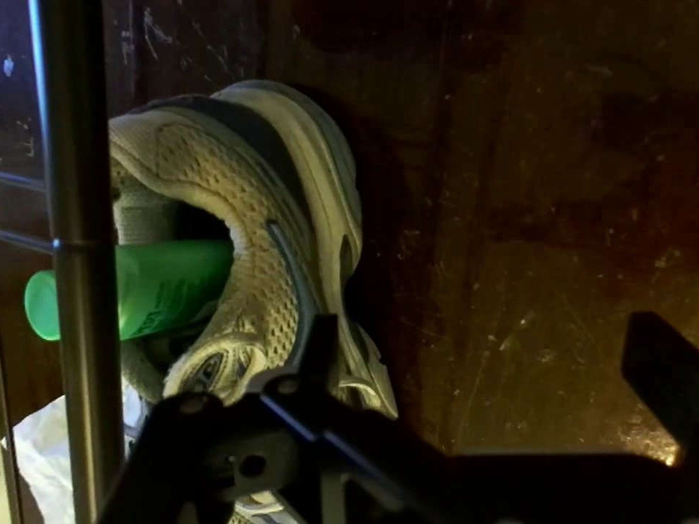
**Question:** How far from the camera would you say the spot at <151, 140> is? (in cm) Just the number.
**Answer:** 20.4

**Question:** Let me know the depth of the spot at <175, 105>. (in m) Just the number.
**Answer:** 0.219

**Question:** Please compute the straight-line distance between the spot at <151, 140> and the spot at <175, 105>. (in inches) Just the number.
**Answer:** 0.9

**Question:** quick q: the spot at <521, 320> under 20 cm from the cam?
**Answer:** No.

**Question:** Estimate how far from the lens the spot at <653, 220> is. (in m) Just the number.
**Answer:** 0.209

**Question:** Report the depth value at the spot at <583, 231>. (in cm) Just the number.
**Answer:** 22.3

